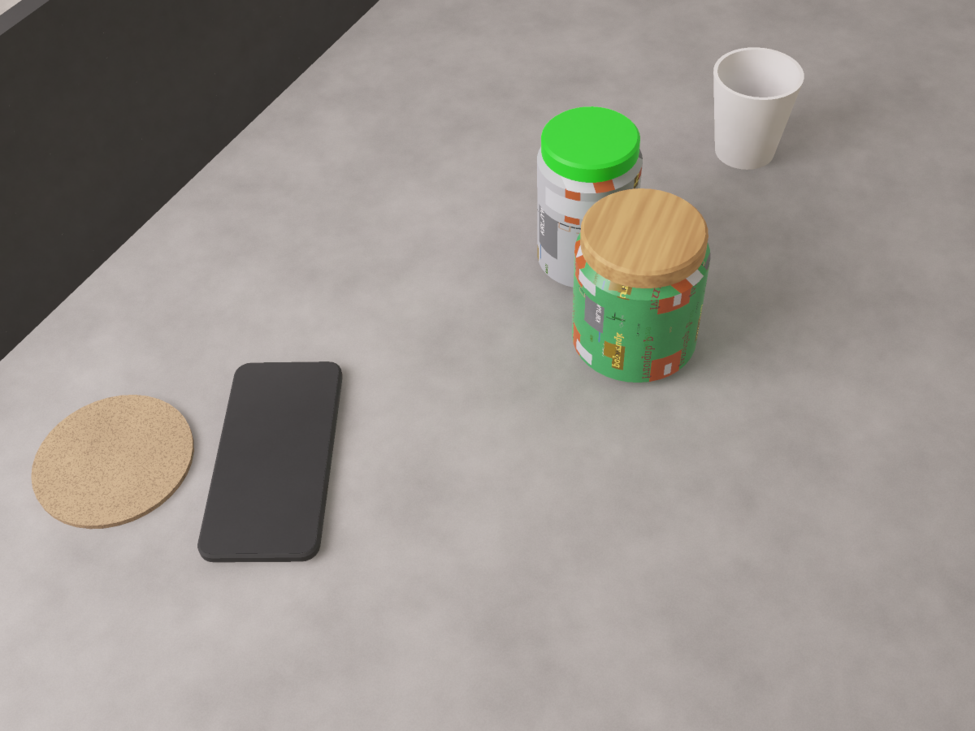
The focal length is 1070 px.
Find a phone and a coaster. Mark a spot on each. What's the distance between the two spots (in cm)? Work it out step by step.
Phone: pixel (273, 464), depth ≈ 68.4 cm
Coaster: pixel (112, 461), depth ≈ 69.5 cm
Offset across the image ≈ 10.7 cm
Depth offset = 69.5 − 68.4 = 1.1 cm
Straight-line distance = √(offset across the image² + depth offset²) = √(10.7² + 1.1²) = 10.8 cm
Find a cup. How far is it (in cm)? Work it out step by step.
Pixel: (748, 117)
Edge pixels: (724, 162), (768, 49)
Size in pixels = √((768 − 724)² + (162 − 49)²) = 121 px
Real size ≈ 9.3 cm
Distance = focal length × real size ÷ size in pixels = 1070 × 9.3 ÷ 121 = 82.2 cm
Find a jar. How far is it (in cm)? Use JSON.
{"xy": [580, 178], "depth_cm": 70.1}
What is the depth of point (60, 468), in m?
0.693
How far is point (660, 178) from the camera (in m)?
0.860
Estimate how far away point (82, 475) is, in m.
0.689
